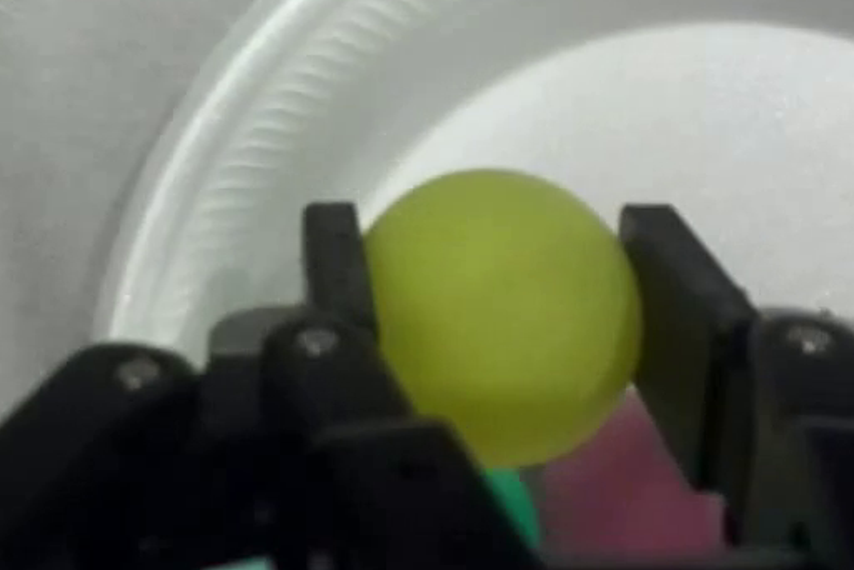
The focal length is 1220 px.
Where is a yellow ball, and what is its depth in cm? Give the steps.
Position in the image: (500, 265)
Endpoints: (485, 171), (532, 464)
Span in the image = sqrt((532 - 485)^2 + (464 - 171)^2) = 297 px
Real span ≈ 3.9 cm
Depth = focal length * real span / span in the image = 1220 * 3.9 / 297 = 16.0 cm
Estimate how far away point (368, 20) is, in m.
0.21
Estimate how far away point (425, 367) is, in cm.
15.4
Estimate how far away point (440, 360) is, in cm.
15.3
